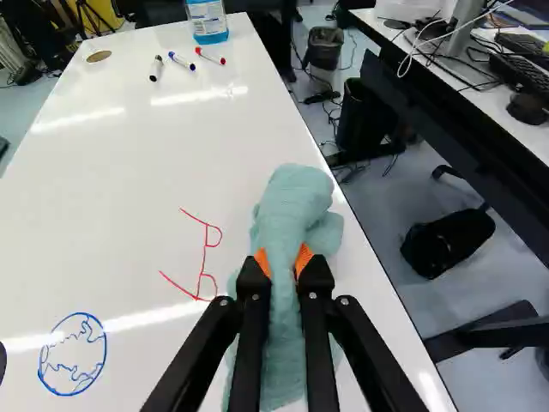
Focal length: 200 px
Which one is farther, camera-wise: the white worktop located at <129, 172> or the green towel located at <296, 206>? white worktop
Determine the additional camera distance of the surface at <473, 18> over the surface at <177, 369>. I need it in meters. Leave out the unit. 0.366
Say which is nearer to the lens: the surface at <497, 144> or the surface at <179, 336>. surface at <179, 336>
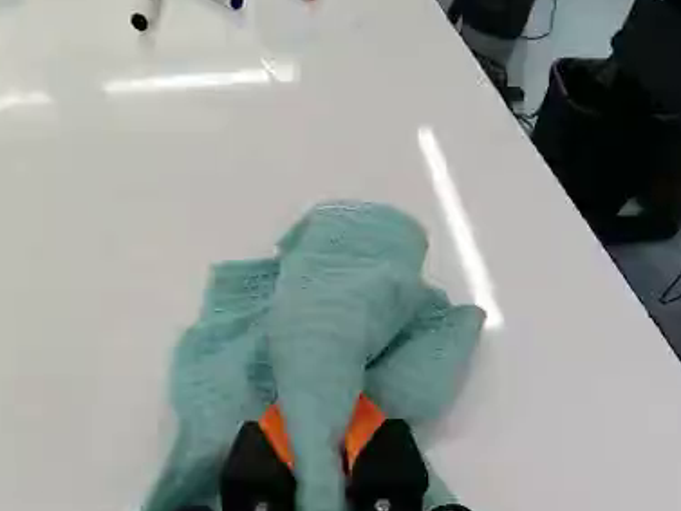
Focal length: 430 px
Which one is farther, camera-wise: the surface at <55, 215> or the surface at <410, 304>? surface at <55, 215>
Determine the additional camera distance of the white worktop located at <49, 300> over the green towel located at <347, 291>. I need it in meters. Leave out the unit. 0.061
Say which is nearer to the lens: the surface at <42, 446> or the surface at <100, 282>. surface at <42, 446>
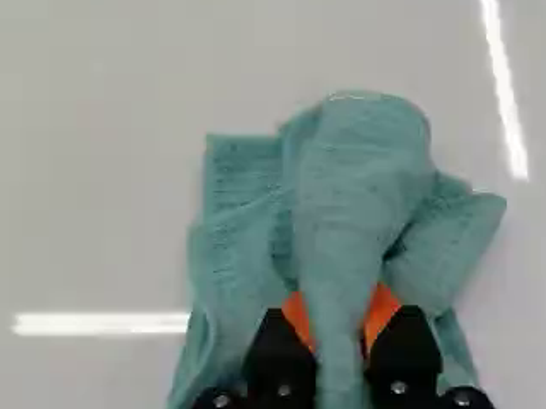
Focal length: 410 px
Which one is farther, camera-wise: the green towel located at <364, 167> or the surface at <28, 270>? surface at <28, 270>
Say which is nearer to the lens: the white table located at <34, 140> or the surface at <17, 406>. surface at <17, 406>
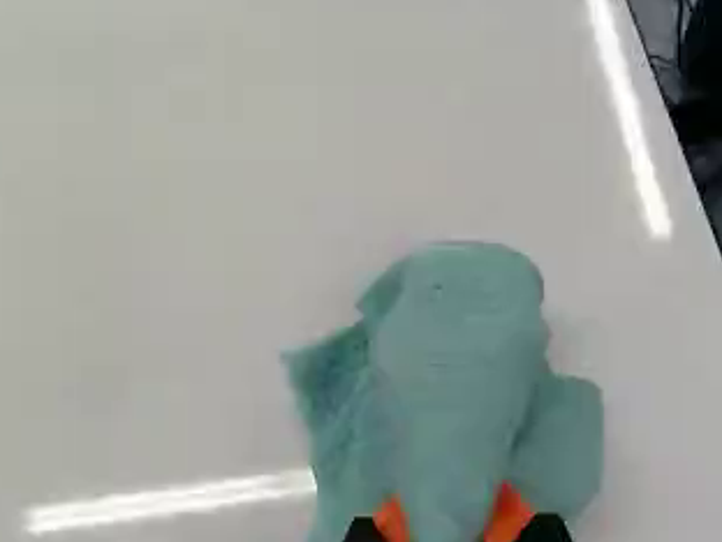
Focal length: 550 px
Which one is farther, camera-wise: the surface at <695, 144> or the surface at <179, 473>? surface at <695, 144>
Say which is nearer to the lens: the surface at <538, 110> or the surface at <628, 394>. surface at <628, 394>
